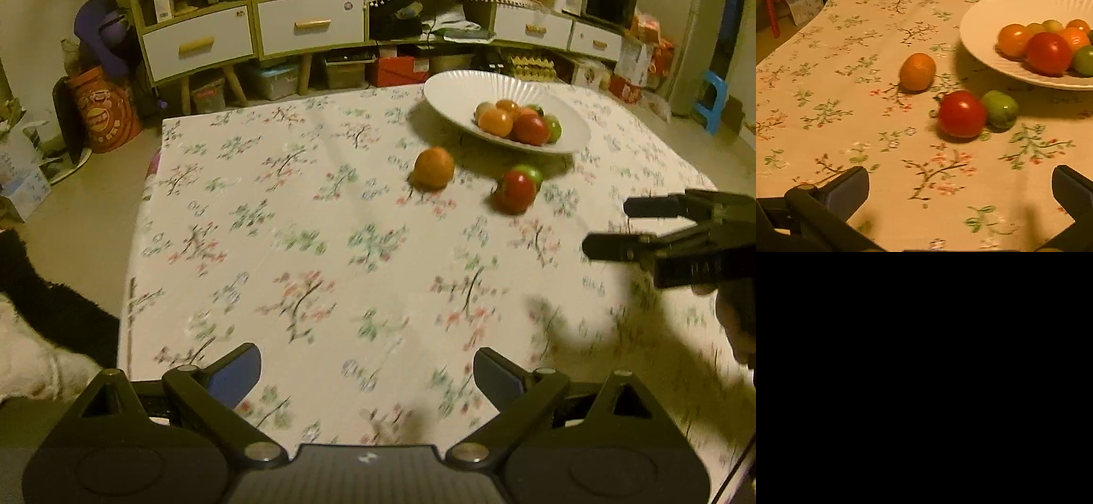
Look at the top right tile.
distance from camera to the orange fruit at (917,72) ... 10.9 inches.
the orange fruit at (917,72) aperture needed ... 1.4 inches.
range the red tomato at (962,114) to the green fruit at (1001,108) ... 1.2 inches.
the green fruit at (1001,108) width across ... 1.0 inches.
